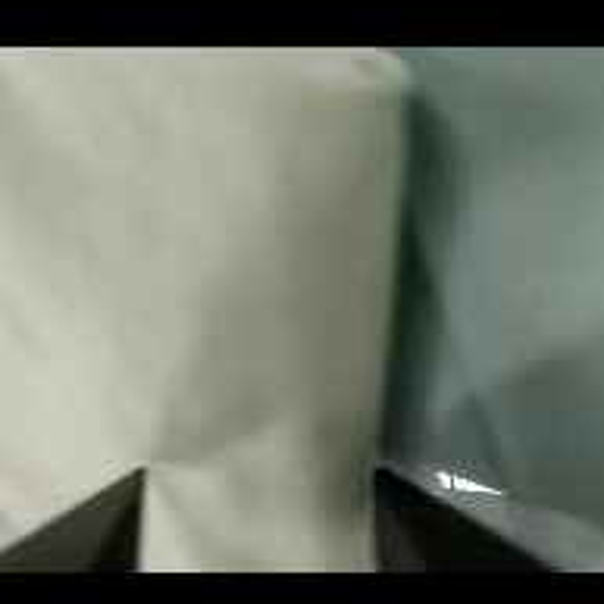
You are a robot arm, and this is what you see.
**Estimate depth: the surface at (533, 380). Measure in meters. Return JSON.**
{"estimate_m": 0.134}

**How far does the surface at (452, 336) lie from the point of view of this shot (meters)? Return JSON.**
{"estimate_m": 0.140}

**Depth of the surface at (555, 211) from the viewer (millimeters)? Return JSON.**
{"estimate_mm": 117}

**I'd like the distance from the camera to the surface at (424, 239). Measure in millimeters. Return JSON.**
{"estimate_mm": 134}

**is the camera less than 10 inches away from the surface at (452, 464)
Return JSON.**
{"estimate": true}

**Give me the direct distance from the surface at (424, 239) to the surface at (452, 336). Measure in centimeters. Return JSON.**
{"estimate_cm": 2.0}

